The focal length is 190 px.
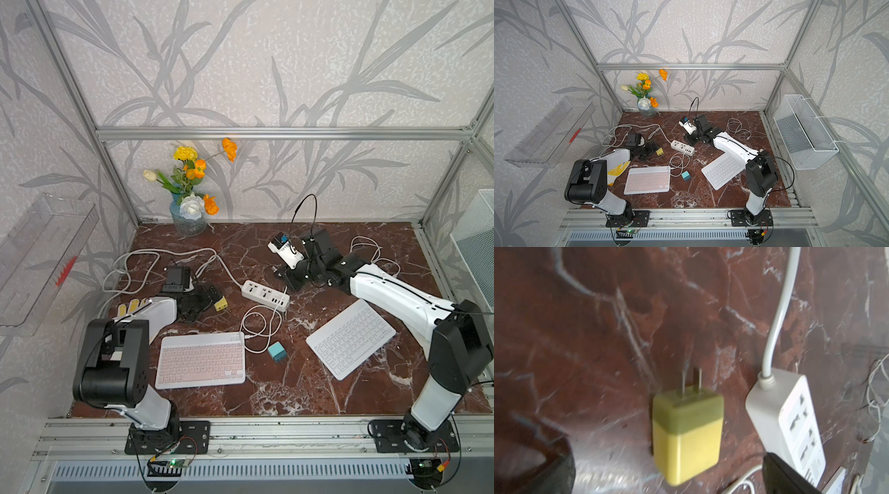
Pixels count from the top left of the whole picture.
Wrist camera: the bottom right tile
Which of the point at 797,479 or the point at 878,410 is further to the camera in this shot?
the point at 878,410

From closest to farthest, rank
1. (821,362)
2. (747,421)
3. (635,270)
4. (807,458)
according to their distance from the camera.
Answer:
(635,270)
(747,421)
(807,458)
(821,362)

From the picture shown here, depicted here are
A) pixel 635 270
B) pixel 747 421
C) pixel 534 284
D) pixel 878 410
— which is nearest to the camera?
pixel 534 284

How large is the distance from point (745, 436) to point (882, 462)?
0.75 m

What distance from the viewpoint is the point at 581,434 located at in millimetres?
96

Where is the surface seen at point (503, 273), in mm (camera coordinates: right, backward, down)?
(-74, -63, -36)

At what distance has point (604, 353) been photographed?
0.311 ft

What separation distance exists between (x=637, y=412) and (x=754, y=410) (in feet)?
0.36

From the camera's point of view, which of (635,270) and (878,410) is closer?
(635,270)

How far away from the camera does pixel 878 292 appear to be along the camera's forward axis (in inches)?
15.53

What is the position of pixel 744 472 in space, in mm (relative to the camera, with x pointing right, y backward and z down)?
(52, -208, 96)

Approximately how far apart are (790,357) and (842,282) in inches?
5.79

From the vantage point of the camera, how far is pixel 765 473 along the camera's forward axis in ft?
0.34

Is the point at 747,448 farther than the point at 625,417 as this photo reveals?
Yes

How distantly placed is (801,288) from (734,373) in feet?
0.41

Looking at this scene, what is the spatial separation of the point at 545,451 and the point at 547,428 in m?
0.01

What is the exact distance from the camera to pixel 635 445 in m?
0.12

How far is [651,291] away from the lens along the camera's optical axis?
0.342 ft

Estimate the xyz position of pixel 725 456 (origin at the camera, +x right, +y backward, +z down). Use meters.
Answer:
(0.030, -0.182, 0.072)

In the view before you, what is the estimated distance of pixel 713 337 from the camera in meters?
0.14

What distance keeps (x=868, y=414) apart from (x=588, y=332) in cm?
65.5

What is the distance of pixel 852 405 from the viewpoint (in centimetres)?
42.0

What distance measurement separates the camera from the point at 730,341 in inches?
6.17
